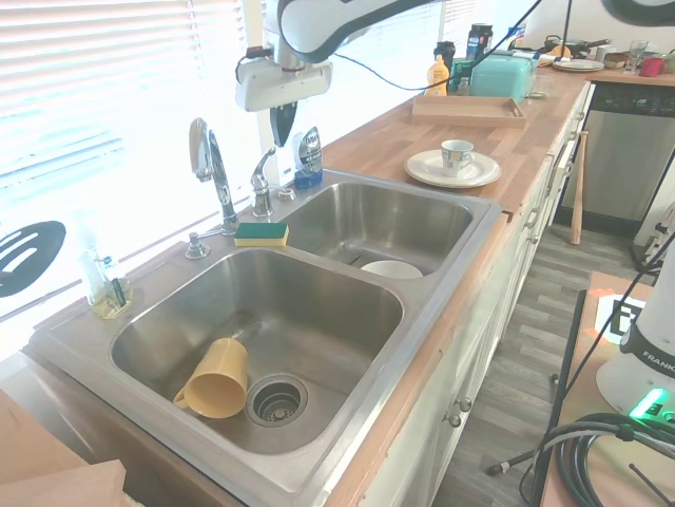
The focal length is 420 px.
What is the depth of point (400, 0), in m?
0.498
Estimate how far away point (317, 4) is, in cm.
52.6
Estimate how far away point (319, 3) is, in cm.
52.5
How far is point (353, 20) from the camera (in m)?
0.526
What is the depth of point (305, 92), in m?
0.777
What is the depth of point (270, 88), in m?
0.716
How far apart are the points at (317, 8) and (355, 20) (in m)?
0.051
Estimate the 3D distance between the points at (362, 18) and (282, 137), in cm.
33.7
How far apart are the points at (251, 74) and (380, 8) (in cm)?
25.2
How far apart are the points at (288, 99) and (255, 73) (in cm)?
9.5
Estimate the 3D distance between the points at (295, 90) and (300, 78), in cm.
2.1
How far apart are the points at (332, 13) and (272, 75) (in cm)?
20.4
